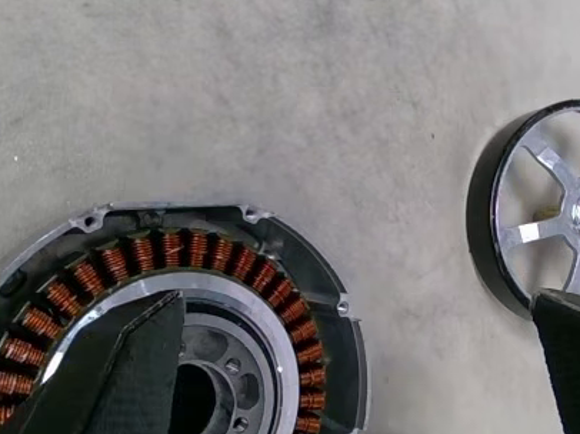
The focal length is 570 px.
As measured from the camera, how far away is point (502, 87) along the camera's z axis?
0.205 m

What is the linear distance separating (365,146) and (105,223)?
0.085 meters

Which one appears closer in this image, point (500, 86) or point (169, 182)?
point (169, 182)

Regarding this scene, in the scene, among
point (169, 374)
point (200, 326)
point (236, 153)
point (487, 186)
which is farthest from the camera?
point (487, 186)

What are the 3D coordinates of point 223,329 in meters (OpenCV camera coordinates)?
(-0.014, 0.024, 0.119)

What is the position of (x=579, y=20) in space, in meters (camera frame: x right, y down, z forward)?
(0.116, -0.079, 0.230)

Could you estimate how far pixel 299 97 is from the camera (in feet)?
0.521

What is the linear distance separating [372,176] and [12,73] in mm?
100

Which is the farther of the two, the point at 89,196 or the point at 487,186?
the point at 487,186

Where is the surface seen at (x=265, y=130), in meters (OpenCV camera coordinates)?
(-0.006, -0.023, 0.153)

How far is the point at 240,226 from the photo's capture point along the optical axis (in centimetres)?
12.5

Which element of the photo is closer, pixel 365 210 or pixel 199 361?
pixel 199 361

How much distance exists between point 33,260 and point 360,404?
0.082m

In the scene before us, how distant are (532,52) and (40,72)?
0.568ft

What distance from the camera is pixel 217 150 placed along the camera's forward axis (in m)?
0.145

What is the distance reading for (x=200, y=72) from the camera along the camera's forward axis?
0.469 feet

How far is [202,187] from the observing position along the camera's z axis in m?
0.143

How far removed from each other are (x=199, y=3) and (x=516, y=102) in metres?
0.125

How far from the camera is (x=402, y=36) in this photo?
179 mm

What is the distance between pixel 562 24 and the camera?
22.4cm

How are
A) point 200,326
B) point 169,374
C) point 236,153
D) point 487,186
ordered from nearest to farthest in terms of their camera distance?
1. point 169,374
2. point 200,326
3. point 236,153
4. point 487,186

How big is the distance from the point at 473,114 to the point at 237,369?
126 millimetres

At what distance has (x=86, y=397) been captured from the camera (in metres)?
0.065
